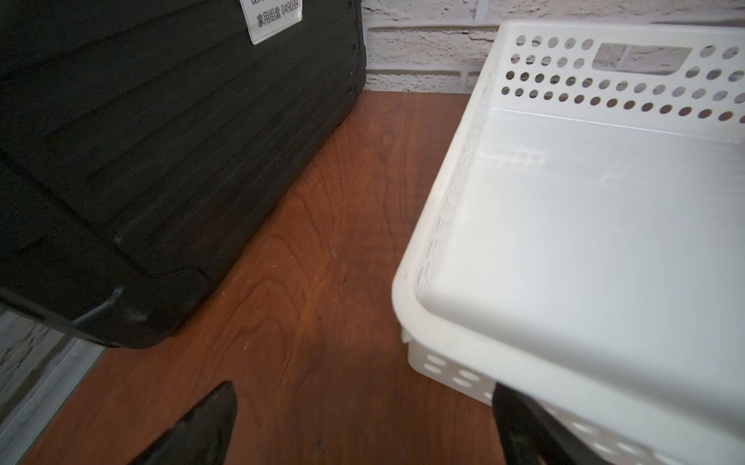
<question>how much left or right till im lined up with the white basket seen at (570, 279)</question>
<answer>Right: 0.143 metres.</answer>
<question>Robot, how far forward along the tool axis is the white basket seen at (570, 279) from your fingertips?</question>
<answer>Around 0.090 metres.</answer>
